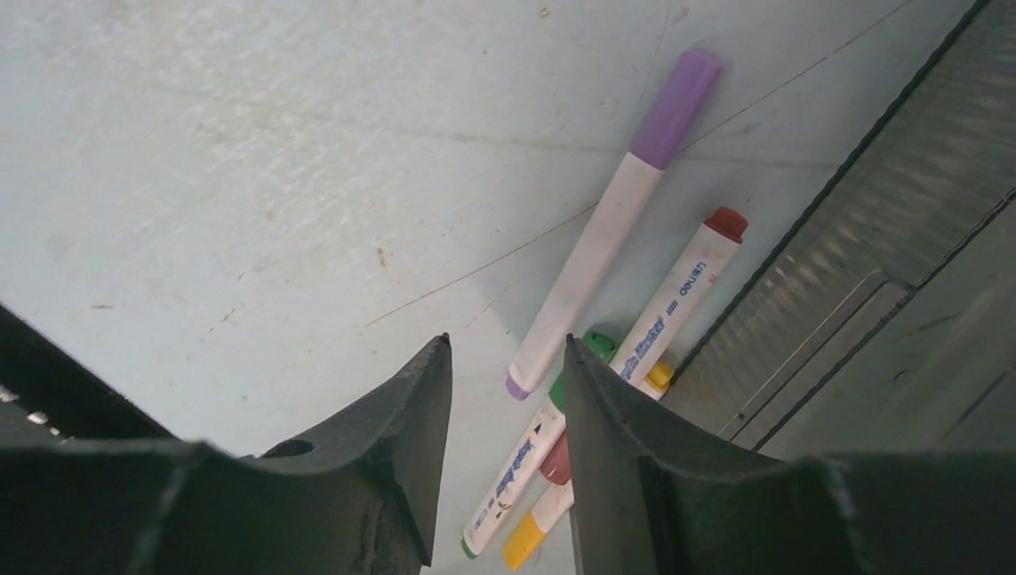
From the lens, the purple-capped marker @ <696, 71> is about 136 mm away.
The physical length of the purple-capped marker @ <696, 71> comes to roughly 123 mm.
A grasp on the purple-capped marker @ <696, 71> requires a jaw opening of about 12 mm.
